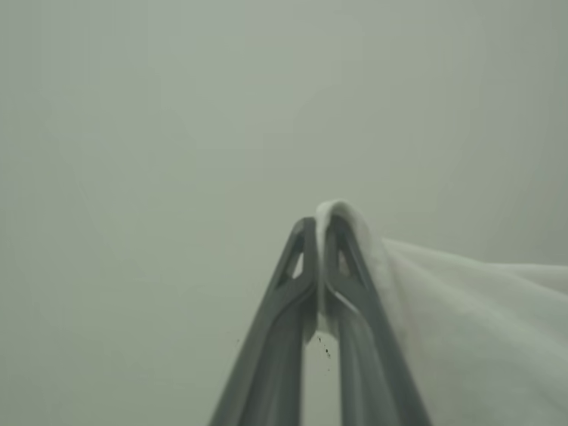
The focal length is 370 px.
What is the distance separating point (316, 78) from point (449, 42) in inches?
7.91

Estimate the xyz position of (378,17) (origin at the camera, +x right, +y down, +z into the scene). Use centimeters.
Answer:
(13.2, -27.5, 49.4)

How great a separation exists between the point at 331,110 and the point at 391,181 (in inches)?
4.72

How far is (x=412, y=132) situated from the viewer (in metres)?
0.463

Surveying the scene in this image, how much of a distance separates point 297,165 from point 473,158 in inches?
9.15

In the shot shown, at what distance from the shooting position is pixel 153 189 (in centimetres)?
48.0

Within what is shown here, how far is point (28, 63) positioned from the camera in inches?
20.44

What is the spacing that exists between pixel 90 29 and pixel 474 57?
1.730ft

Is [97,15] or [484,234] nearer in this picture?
[484,234]

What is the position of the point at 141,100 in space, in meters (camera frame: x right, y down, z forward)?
(-0.180, -0.146, 0.498)

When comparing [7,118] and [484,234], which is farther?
[7,118]

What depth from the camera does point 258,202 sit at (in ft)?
1.542

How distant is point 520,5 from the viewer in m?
0.505

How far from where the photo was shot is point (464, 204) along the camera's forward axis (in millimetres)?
443

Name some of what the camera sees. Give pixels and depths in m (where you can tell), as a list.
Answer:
- white sleeve [538, 348]
- pale wall [84, 91]: 0.508 m

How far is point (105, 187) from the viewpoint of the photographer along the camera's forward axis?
0.489m

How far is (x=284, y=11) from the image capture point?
49.9cm
